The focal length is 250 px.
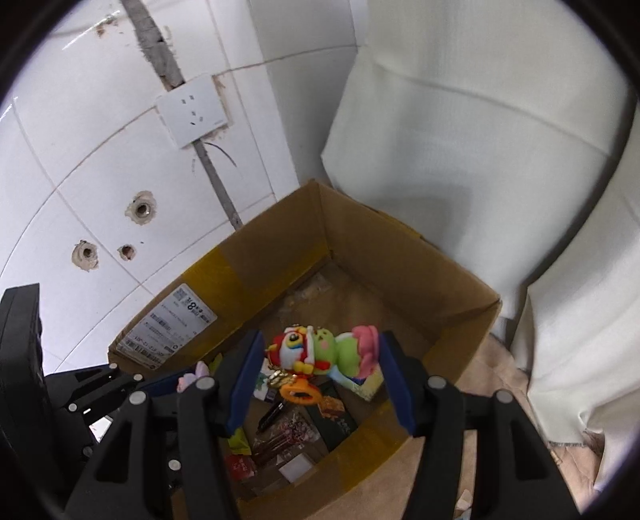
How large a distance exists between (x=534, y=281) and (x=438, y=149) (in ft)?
0.457

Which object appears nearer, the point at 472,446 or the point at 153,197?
the point at 472,446

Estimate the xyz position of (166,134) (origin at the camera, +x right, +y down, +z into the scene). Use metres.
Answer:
(-0.209, -0.181, 0.242)

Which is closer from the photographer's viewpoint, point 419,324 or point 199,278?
point 199,278

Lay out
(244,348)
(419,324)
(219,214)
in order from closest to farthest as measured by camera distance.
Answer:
(244,348)
(419,324)
(219,214)

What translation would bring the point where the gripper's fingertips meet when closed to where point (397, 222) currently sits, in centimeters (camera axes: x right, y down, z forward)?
(6.5, -7.8, 7.8)

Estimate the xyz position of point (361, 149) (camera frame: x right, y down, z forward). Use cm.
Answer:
(2.8, -8.8, 16.3)

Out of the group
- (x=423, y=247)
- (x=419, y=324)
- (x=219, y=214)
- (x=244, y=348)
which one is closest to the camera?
(x=244, y=348)

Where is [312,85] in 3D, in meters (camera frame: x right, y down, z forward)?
(-0.012, -0.199, 0.211)

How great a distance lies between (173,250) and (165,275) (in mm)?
53

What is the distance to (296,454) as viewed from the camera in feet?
0.748

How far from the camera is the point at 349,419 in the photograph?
0.240 metres

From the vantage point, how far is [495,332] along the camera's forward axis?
0.885 feet

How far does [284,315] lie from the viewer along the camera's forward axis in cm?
33.3

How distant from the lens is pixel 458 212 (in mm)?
150

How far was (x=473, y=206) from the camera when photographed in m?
0.137

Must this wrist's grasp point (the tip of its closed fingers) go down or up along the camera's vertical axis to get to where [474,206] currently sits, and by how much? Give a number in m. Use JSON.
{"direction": "up", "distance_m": 0.078}

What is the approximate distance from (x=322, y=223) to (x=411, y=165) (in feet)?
0.601

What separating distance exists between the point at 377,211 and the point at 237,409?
197 millimetres

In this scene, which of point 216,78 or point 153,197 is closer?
point 216,78

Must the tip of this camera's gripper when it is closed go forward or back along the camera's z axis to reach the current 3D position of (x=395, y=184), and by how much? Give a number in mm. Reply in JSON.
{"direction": "forward", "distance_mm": 40}

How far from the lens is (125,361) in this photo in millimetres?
209

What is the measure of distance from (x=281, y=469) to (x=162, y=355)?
0.665ft

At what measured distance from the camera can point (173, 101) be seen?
21.5cm

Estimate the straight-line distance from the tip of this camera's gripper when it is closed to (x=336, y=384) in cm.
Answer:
17.1

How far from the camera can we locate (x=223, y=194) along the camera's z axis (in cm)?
35.9

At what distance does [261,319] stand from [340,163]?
9.12 inches
